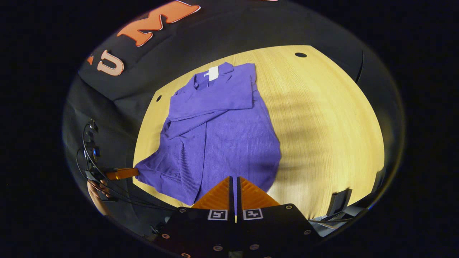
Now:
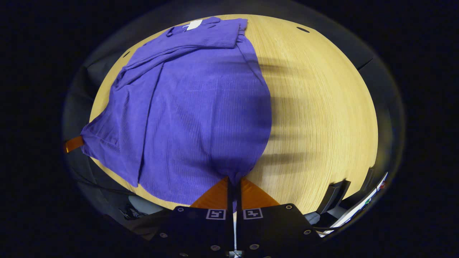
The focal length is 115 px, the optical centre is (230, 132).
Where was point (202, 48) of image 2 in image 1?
[231, 110]
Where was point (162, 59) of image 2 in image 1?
[204, 120]
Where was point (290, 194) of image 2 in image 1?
[300, 204]
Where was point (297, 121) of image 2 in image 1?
[300, 158]
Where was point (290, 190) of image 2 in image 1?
[300, 202]
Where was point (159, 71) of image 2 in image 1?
[205, 130]
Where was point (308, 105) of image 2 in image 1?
[308, 145]
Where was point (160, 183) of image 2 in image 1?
hidden
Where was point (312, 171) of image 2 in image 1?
[314, 188]
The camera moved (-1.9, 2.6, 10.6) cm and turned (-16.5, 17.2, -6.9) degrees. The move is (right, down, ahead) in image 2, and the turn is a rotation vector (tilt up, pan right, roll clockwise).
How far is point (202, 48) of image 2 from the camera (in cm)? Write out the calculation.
In image 1: (231, 110)
Lens distortion: too large to triangulate
Estimated depth ≈ 15.6 cm
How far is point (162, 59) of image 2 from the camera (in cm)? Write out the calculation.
In image 1: (204, 120)
Lens distortion: too large to triangulate
Estimated depth ≈ 14.8 cm
